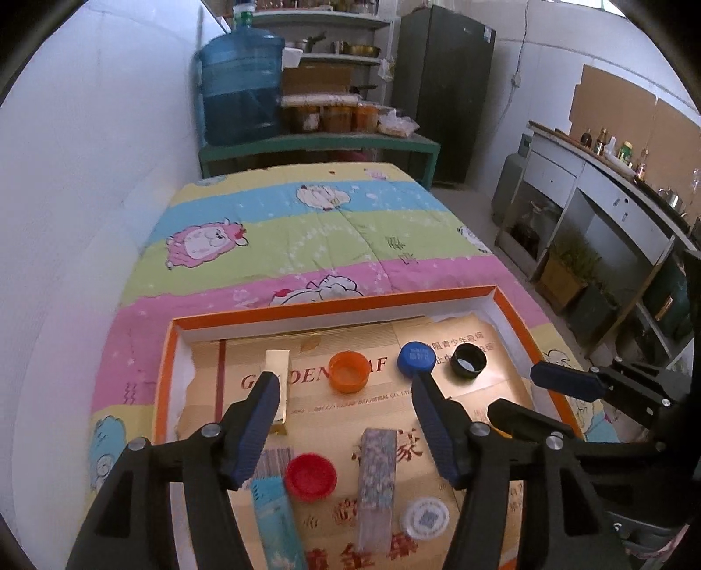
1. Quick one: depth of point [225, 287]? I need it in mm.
257 millimeters
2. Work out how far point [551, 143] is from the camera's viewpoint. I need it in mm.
785 millimeters
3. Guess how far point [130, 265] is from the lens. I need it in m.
0.274 meters
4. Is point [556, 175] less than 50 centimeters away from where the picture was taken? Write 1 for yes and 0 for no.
0
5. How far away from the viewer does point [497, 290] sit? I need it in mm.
237 millimeters
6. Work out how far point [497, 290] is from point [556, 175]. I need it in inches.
45.5 inches
